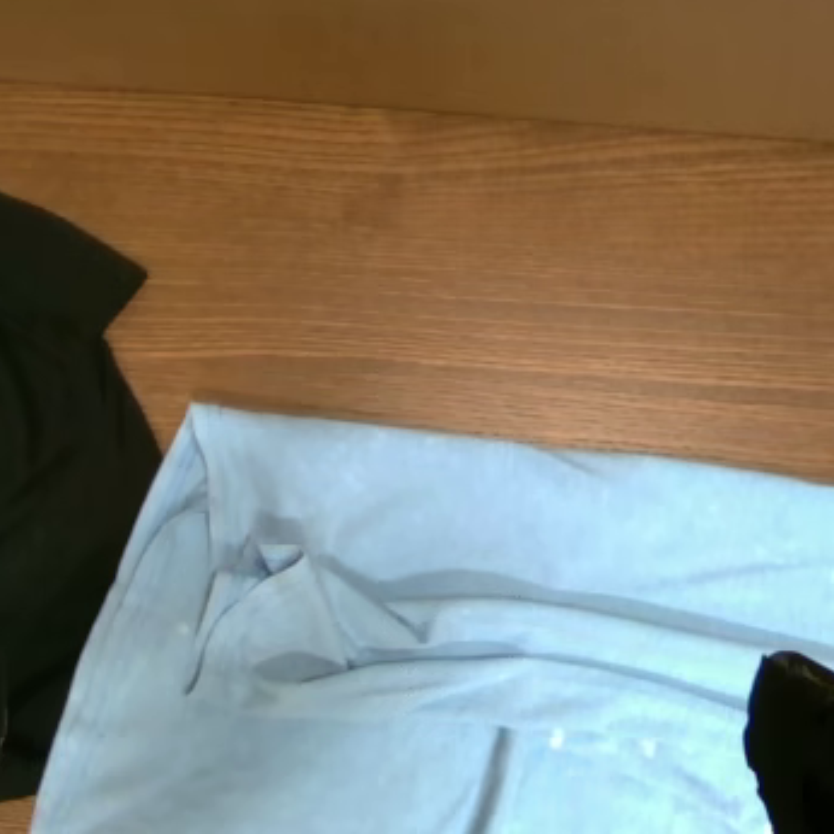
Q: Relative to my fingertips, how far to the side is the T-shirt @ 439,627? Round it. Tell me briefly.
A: Looks like 3 cm to the right.
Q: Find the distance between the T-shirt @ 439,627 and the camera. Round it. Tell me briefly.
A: 43 cm.
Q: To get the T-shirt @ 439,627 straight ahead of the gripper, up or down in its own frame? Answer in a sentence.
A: Move the gripper down.
